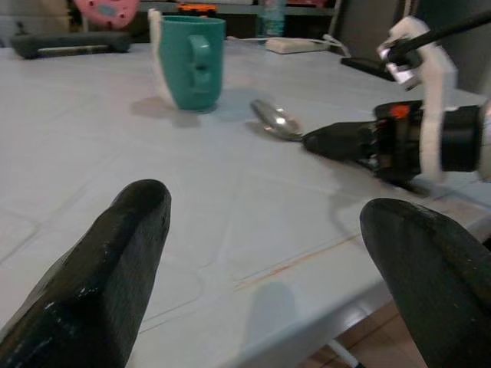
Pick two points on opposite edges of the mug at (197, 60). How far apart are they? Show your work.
Real size ≈ 7.6 cm
Edge pixels: (153, 59), (222, 62)
Apparent size = √((222 - 153)² + (62 - 59)²) = 69 px
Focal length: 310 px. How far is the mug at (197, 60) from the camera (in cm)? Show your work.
Distance = focal length · real size / apparent size = 310 · 7.6 / 69 = 34.1 cm
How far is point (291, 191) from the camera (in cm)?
24.9
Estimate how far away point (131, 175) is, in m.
0.25
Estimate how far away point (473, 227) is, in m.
0.23
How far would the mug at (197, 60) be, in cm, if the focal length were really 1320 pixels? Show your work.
Distance = focal length · real size / apparent size = 1320 · 7.6 / 69 = 145.4 cm
